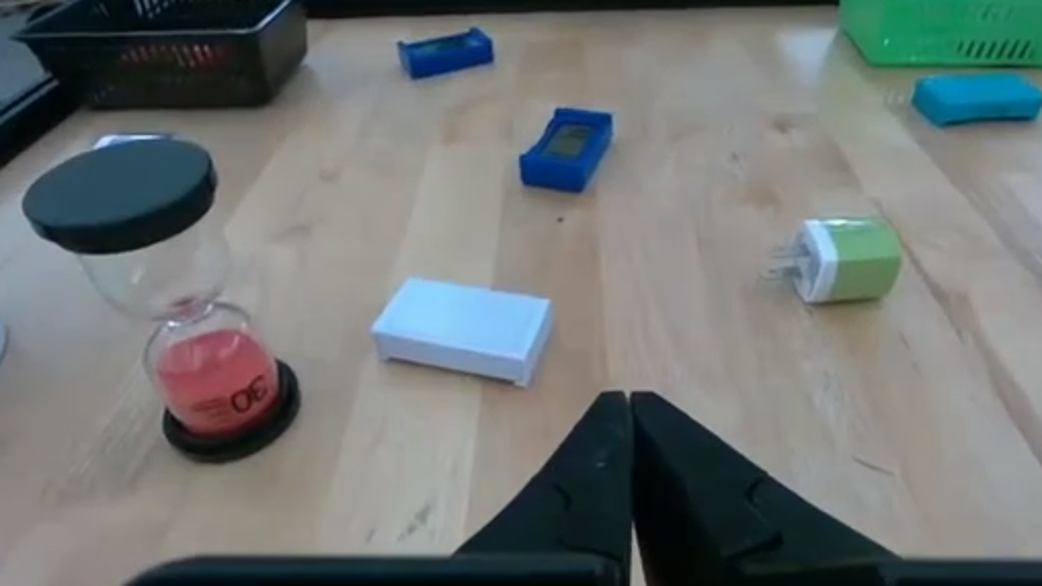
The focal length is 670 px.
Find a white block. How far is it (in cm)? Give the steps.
Position in the image: (464, 328)
Edges: (383, 312), (544, 344)
Size in pixels = √((544 − 383)² + (344 − 312)²) = 164 px
True size ≈ 6.3 cm
Depth = focal length × true size ÷ size in pixels = 670 × 6.3 ÷ 164 = 25.7 cm
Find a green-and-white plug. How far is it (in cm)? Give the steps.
Position in the image: (842, 261)
Edges: (774, 261), (899, 261)
Size in pixels = 899 − 774 = 125 px
True size ≈ 5.1 cm
Depth = focal length × true size ÷ size in pixels = 670 × 5.1 ÷ 125 = 27.3 cm
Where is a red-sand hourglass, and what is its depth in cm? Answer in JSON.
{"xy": [189, 291], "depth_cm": 19.4}
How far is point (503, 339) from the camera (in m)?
0.242
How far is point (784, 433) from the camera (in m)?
0.226
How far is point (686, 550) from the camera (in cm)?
7.2
